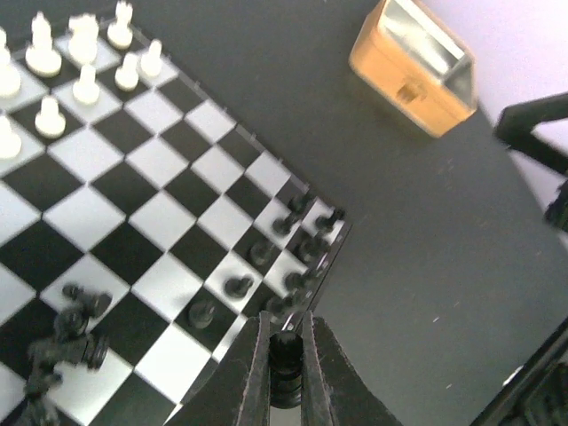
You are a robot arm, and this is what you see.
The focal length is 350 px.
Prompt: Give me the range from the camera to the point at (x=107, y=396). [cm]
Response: about 17.7 cm

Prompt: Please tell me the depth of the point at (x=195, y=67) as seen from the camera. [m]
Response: about 0.325 m

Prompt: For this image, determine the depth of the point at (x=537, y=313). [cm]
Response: about 45.4 cm

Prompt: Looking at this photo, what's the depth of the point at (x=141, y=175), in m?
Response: about 0.236 m

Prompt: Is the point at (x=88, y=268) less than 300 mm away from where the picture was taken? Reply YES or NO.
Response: YES

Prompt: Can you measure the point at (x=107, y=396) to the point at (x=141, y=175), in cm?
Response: about 13.5 cm

